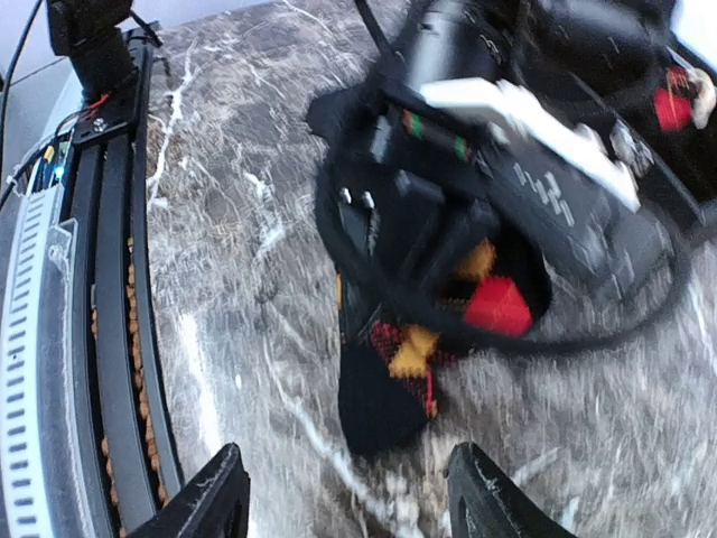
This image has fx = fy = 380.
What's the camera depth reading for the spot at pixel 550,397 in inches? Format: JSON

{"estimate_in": 7.0}

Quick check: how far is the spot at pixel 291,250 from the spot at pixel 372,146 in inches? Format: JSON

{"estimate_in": 4.5}

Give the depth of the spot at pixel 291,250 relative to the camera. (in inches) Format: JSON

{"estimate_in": 8.9}

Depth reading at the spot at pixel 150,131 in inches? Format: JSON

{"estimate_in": 11.6}

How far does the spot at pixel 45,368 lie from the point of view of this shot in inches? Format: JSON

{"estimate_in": 7.0}

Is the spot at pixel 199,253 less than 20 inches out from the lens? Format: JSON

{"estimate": true}

